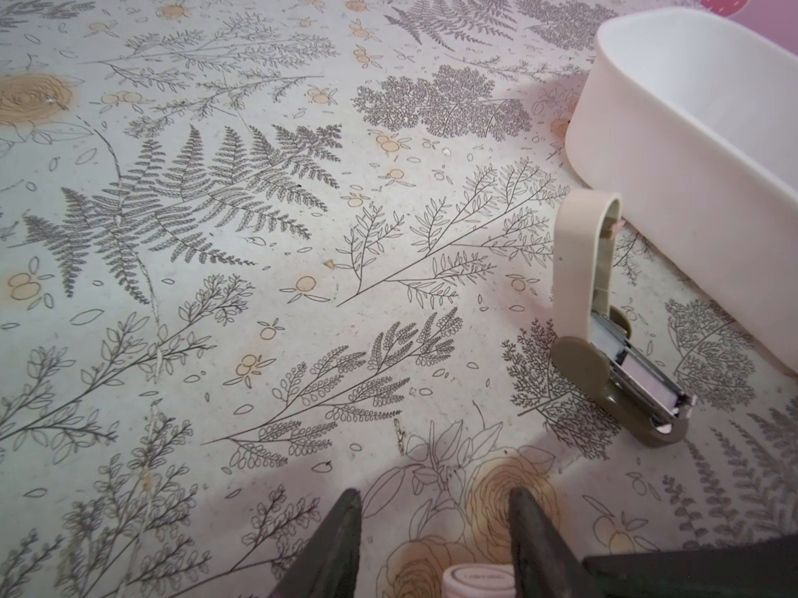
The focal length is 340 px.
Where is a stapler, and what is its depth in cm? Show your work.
Pixel: (597, 356)
Endpoints: (559, 209), (650, 446)
Span in the image = √((650 − 559)² + (446 − 209)²) = 254 px
Real span ≈ 10.6 cm
Depth = focal length × real span ÷ span in the image = 340 × 10.6 ÷ 254 = 14.2 cm
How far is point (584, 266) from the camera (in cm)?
11.9
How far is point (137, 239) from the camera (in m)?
0.15
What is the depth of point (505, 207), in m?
0.21
